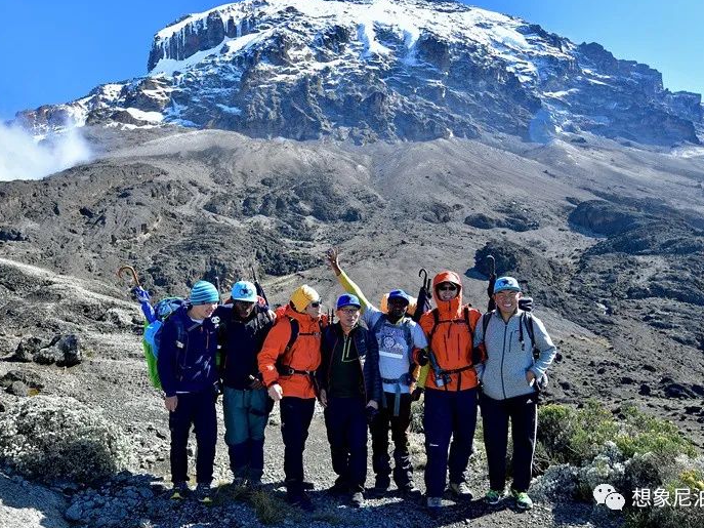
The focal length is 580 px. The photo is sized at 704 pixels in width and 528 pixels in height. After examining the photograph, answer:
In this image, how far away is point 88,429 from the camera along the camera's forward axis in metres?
5.54

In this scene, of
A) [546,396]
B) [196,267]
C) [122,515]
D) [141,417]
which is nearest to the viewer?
[122,515]

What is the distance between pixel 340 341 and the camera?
5.17 metres

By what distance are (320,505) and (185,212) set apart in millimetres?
58565

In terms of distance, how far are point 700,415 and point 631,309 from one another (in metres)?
27.7

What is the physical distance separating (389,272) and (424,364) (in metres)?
40.3

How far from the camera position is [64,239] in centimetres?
4487

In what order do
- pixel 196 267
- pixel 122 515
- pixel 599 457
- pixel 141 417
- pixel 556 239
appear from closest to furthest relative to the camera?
pixel 122 515 < pixel 599 457 < pixel 141 417 < pixel 196 267 < pixel 556 239

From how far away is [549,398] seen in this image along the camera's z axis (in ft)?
79.6

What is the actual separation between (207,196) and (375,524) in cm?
6633

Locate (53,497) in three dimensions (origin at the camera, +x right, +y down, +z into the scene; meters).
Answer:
(-2.54, 1.99, 4.96)

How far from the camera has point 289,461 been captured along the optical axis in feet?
17.0

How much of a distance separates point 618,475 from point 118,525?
444cm

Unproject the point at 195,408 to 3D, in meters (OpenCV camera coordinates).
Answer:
(-1.38, 1.27, 5.10)

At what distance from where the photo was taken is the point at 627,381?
96.5 ft

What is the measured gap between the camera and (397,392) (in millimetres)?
5297

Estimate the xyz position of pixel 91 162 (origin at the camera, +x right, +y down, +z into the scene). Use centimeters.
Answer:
(-3554, -1385, 7908)

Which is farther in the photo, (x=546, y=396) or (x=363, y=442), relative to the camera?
(x=546, y=396)

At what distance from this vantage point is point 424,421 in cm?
524

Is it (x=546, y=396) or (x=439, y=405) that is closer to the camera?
(x=439, y=405)

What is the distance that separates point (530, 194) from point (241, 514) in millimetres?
79230

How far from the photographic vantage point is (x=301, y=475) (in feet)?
17.1

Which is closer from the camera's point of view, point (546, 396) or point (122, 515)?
point (122, 515)
